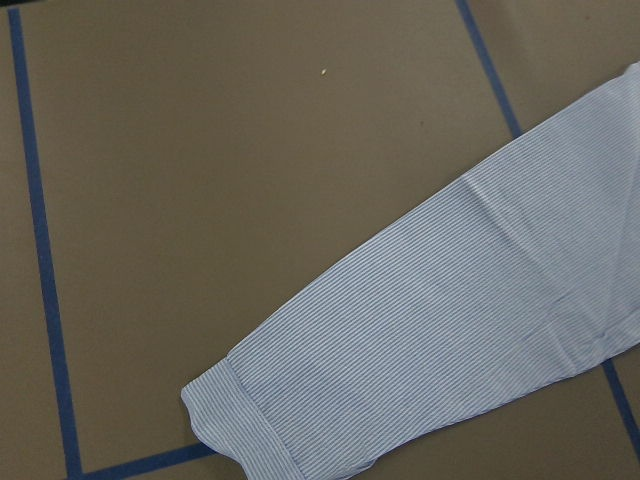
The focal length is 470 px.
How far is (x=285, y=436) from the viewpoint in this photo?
327 millimetres

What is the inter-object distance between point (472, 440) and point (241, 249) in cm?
22.5

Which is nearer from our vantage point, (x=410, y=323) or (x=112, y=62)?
(x=410, y=323)

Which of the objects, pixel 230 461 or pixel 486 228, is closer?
pixel 230 461

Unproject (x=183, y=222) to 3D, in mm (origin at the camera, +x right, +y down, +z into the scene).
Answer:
(-108, -16, 366)

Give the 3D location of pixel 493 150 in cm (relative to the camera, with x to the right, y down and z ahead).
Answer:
(15.0, -8.0, 40.5)

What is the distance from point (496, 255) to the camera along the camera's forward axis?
14.88 inches

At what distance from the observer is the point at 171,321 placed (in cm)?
34.8

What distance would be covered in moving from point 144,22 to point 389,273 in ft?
1.001

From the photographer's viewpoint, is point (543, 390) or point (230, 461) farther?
point (543, 390)

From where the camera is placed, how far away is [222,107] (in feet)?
1.291

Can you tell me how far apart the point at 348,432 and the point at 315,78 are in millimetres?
290

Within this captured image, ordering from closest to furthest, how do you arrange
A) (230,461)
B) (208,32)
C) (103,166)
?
(230,461) < (103,166) < (208,32)

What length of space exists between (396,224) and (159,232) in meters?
0.188

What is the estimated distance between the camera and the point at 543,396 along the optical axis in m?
0.355

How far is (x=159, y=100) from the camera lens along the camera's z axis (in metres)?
0.391

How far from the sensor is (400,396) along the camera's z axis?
344 mm

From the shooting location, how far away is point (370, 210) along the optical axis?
38.2 cm

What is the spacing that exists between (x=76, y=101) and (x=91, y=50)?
0.163 ft

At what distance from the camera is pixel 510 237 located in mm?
381

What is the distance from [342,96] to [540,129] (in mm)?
176

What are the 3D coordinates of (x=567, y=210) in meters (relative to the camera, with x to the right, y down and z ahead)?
(0.209, -0.027, 0.394)

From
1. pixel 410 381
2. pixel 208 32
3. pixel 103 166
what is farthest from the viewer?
pixel 208 32
